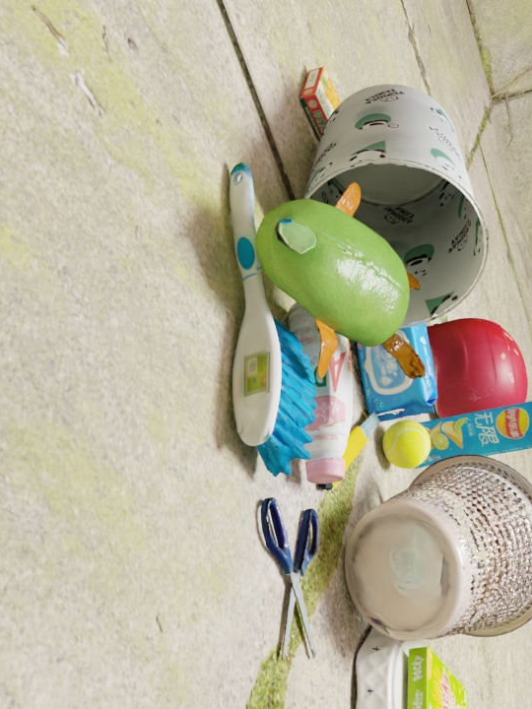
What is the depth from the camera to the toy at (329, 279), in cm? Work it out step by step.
Edges: (318, 201), (408, 376)
Real size parallel to the image plane ≈ 20.1 cm
Size in the image = √((408 − 318)² + (376 − 201)²) = 197 px
Focal length ≈ 900 px
Depth = focal length × real size / size in the image = 900 × 20.1 / 197 = 91.8 cm
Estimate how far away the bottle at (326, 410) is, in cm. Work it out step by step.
Edges: (302, 307), (326, 487)
Real size parallel to the image plane ≈ 19.5 cm
Size in the image = √((326 − 302)² + (487 − 307)²) = 182 px
Depth = focal length × real size / size in the image = 900 × 19.5 / 182 = 96.4 cm
